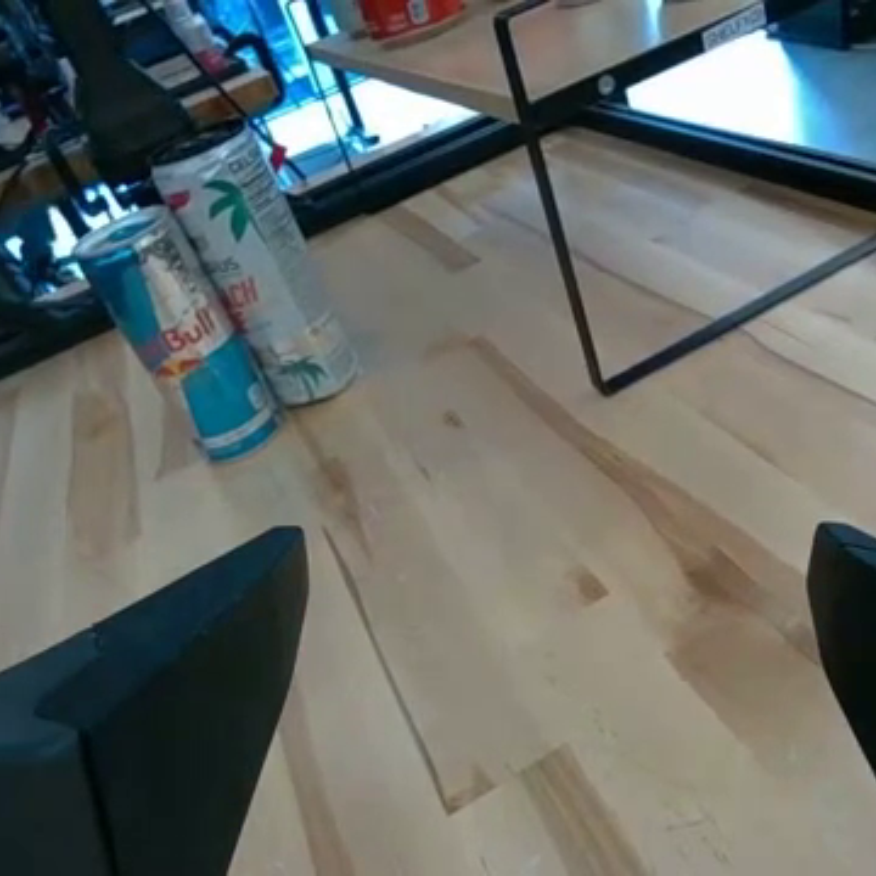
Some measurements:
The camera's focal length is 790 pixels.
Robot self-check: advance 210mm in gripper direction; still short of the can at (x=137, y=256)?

yes

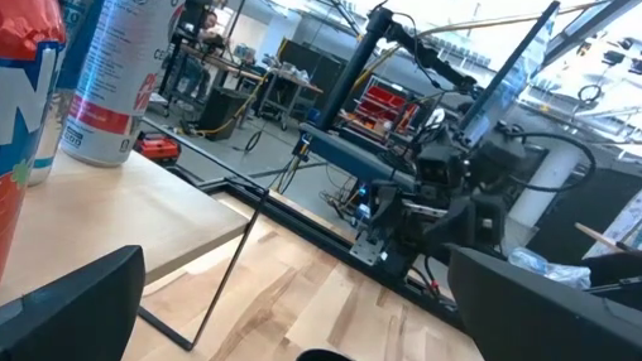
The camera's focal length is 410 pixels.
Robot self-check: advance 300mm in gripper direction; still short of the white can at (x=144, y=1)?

no

